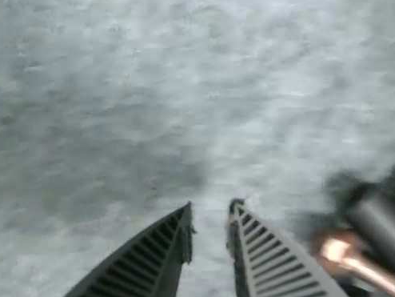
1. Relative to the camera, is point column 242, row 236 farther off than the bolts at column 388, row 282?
No.
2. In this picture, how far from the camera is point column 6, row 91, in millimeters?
About 164 millimeters.
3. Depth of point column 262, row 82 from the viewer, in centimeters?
About 15.6 centimeters.
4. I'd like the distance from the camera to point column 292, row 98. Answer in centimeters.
About 15.4 centimeters.
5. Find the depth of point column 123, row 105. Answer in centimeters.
About 15.9 centimeters.
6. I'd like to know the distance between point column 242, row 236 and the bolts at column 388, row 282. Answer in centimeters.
About 7.7 centimeters.
